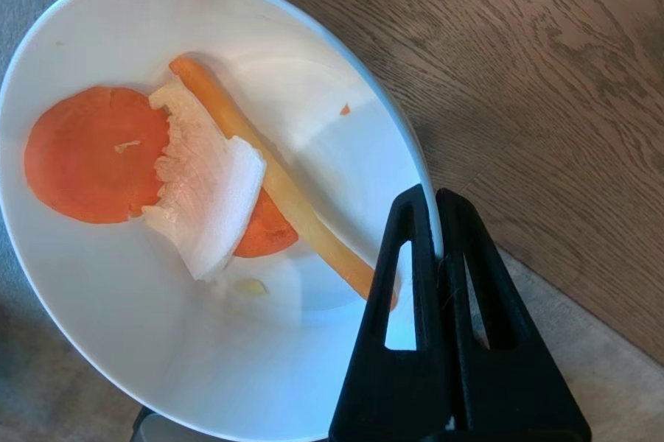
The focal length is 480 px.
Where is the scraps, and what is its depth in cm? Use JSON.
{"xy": [165, 174], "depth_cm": 15.2}
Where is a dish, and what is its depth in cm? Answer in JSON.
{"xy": [142, 350], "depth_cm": 14.7}
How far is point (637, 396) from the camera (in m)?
0.795
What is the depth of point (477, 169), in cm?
59.4
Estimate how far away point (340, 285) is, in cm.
16.1
